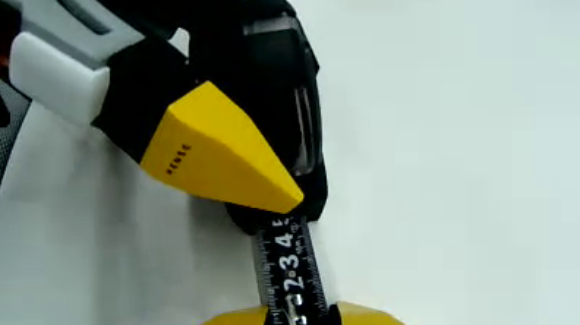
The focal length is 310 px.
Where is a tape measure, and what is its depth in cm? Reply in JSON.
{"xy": [284, 255], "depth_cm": 12.1}
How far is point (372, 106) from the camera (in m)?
0.187
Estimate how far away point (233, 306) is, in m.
0.128
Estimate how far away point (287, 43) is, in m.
0.098
